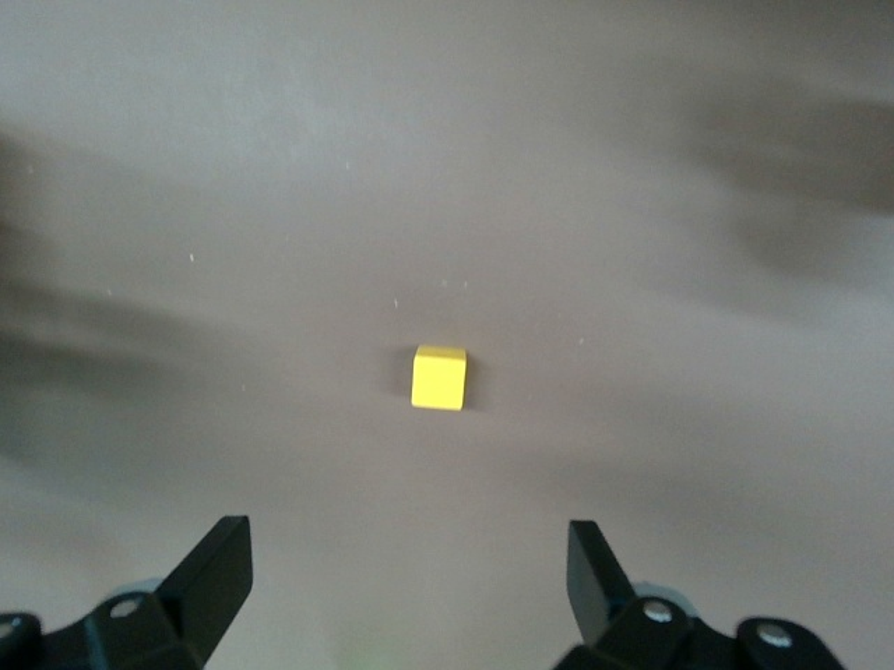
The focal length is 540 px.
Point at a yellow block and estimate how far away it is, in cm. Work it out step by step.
Position in the image: (439, 366)
Opposite edges: (436, 407), (441, 347)
Size in the image = √((441 − 436)² + (407 − 347)²) = 60 px
Actual size ≈ 5.9 cm
Depth = focal length × actual size / size in the image = 540 × 5.9 / 60 = 53.1 cm
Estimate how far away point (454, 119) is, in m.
0.517
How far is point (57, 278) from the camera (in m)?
0.577
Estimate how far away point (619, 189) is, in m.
0.519
